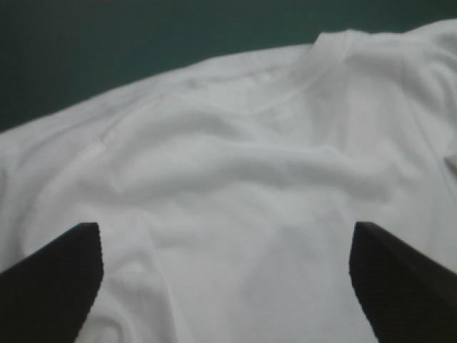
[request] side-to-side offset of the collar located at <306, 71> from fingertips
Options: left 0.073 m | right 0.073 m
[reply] right 0.073 m
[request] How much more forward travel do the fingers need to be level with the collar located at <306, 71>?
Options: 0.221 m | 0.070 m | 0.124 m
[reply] 0.221 m
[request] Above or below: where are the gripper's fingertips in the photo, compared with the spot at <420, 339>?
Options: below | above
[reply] above
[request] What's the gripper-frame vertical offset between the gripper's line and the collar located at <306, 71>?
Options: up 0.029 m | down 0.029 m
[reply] up 0.029 m
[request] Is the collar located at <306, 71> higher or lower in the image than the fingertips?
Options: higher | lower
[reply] higher
